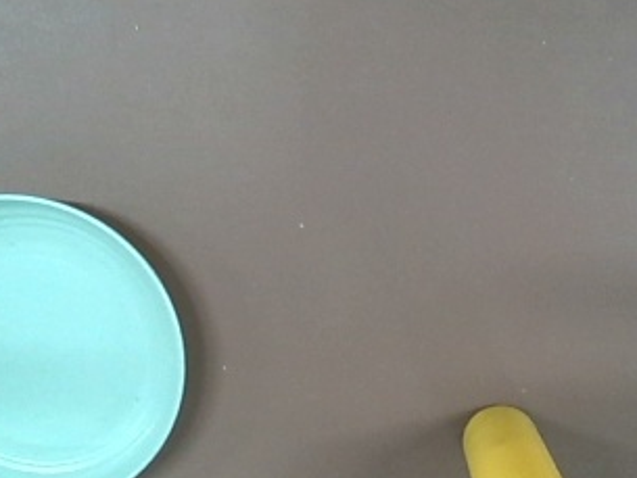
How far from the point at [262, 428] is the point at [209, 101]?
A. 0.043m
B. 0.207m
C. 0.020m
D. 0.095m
B

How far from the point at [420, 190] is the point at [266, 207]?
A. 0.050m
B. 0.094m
B

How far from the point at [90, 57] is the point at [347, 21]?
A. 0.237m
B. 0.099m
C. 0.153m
C

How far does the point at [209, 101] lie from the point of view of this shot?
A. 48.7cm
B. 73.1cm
A

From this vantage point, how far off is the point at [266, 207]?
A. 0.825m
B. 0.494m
B

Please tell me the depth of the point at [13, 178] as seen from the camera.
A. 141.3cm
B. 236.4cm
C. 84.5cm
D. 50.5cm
D

